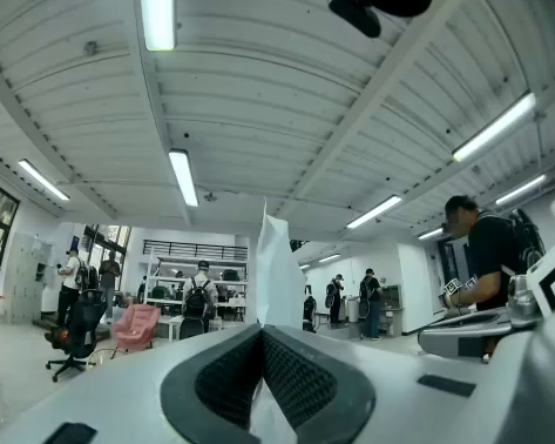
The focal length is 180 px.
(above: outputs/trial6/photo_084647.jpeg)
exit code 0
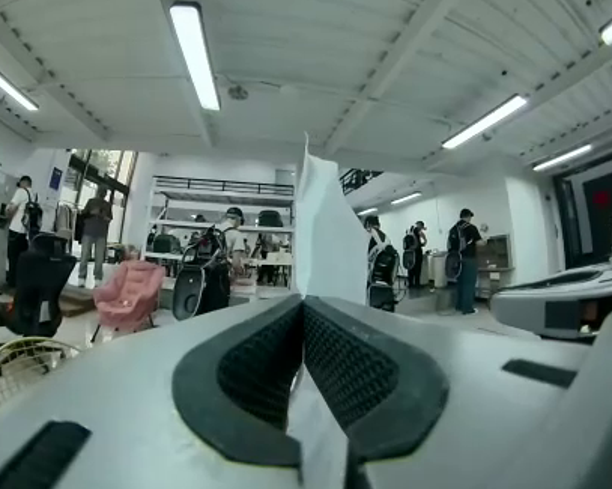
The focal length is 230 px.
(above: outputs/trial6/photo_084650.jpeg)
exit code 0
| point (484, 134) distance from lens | 2.30 m |
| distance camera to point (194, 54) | 1.17 m |
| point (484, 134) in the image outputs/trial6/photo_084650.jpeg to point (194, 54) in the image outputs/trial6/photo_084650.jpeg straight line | 3.40 m |
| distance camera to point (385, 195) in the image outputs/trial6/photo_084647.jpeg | 3.13 m |
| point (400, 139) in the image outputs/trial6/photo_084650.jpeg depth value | 3.20 m |
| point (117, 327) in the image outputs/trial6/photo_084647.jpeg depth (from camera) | 1.86 m |
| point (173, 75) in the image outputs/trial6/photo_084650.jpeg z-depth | 1.75 m |
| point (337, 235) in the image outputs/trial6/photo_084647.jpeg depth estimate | 4.93 m |
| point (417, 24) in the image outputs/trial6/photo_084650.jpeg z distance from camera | 1.11 m |
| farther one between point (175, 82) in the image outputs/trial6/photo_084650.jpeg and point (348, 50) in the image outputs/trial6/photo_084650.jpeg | point (175, 82) in the image outputs/trial6/photo_084650.jpeg |
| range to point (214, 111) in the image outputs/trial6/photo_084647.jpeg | 1.61 m |
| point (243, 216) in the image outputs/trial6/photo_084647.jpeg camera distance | 3.94 m |
